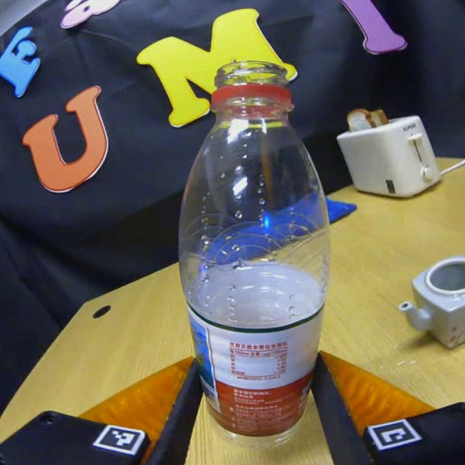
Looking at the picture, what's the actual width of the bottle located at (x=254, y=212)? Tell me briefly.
The width of the bottle located at (x=254, y=212) is 5.7 centimeters.
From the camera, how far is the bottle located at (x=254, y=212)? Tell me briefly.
The camera sees the bottle located at (x=254, y=212) at a depth of 9.5 centimeters.
